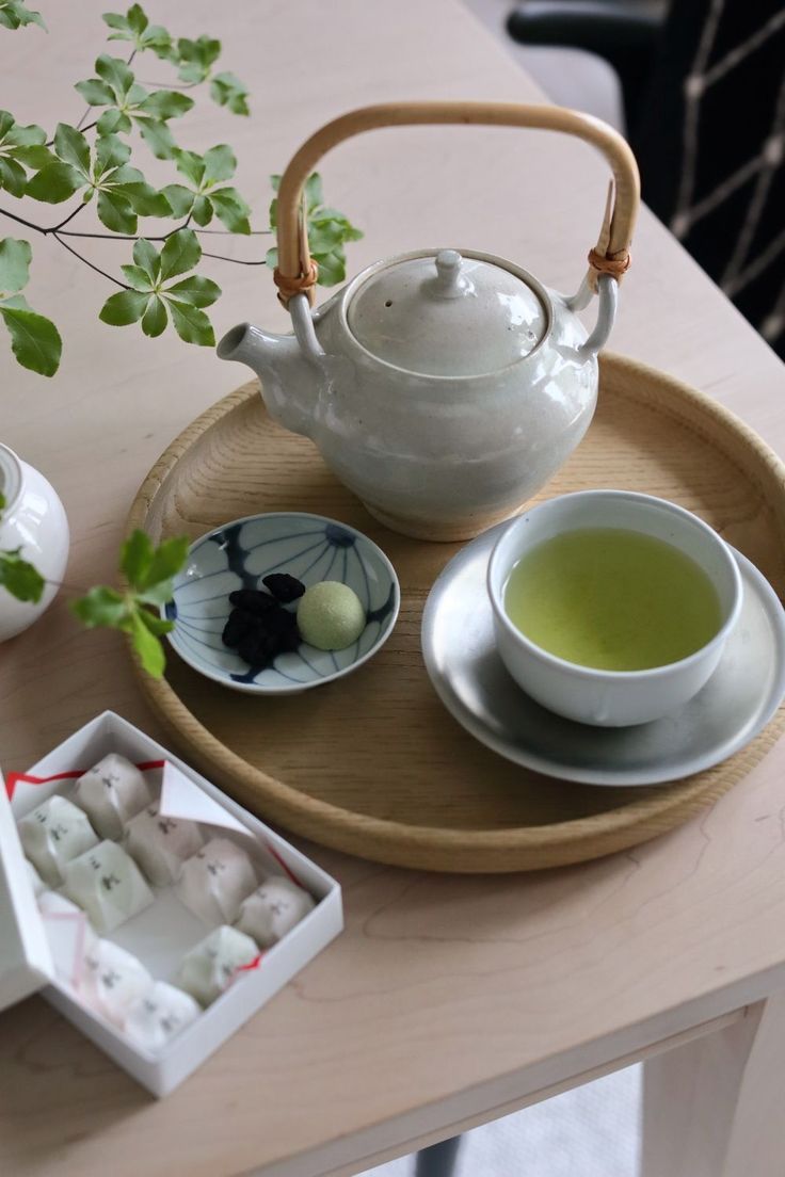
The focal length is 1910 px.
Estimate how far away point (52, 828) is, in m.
0.728
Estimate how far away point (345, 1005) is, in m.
0.717
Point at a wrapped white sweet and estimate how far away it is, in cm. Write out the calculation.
Position in the image: (112, 981)
Edge pixels: (101, 940), (123, 1026)
Size in the image = sqrt((123 - 101)^2 + (1026 - 940)^2) = 89 px
Actual size: about 3.2 cm
Distance = focal length * actual size / size in the image = 1910 * 3.2 / 89 = 68.7 cm
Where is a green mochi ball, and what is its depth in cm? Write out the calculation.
Position in the image: (330, 615)
Edge pixels: (319, 583), (341, 648)
Size in the image = sqrt((341 - 319)^2 + (648 - 583)^2) = 69 px
Actual size: about 3.0 cm
Distance = focal length * actual size / size in the image = 1910 * 3.0 / 69 = 83.0 cm
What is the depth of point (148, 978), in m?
0.698
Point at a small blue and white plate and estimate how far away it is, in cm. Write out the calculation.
Position in the image: (249, 569)
Edge pixels: (161, 614), (397, 577)
Size in the image = sqrt((397 - 161)^2 + (614 - 577)^2) = 239 px
Actual size: about 10.5 cm
Distance = focal length * actual size / size in the image = 1910 * 10.5 / 239 = 83.9 cm
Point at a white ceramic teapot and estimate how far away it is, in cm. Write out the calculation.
Position in the image: (441, 350)
Edge pixels: (363, 501), (560, 110)
Size in the image = sqrt((560 - 363)^2 + (501 - 110)^2) = 438 px
Actual size: about 18.6 cm
Distance = focal length * actual size / size in the image = 1910 * 18.6 / 438 = 81.1 cm
